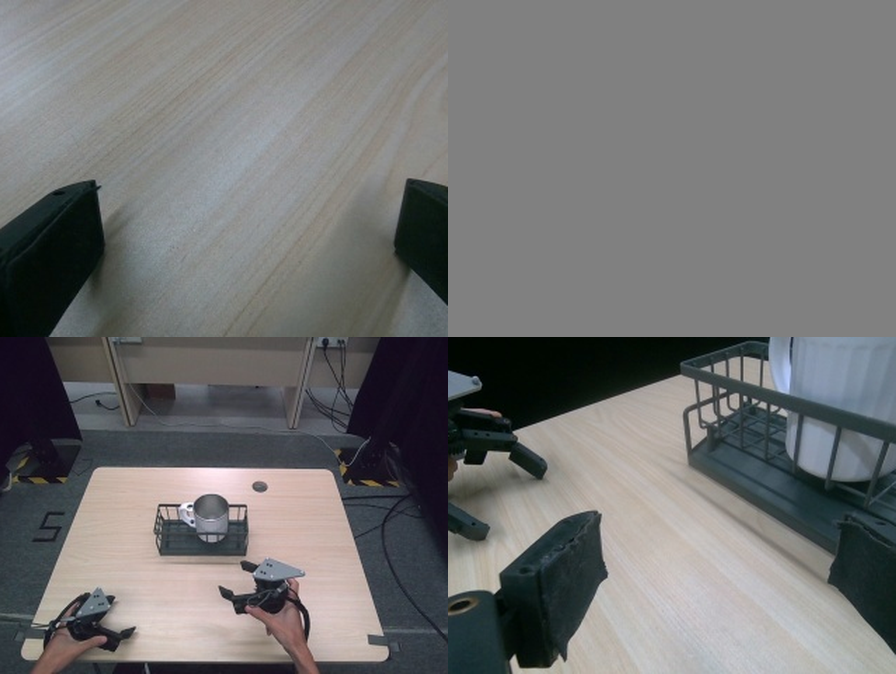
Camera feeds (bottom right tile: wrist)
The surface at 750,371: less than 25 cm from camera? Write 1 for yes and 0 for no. 0
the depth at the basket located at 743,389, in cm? 21.5
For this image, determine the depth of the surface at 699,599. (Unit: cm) 20.2
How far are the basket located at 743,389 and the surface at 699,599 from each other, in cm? 15.0
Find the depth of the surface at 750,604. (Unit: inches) 7.6
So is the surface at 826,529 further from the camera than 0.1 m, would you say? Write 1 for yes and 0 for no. 1
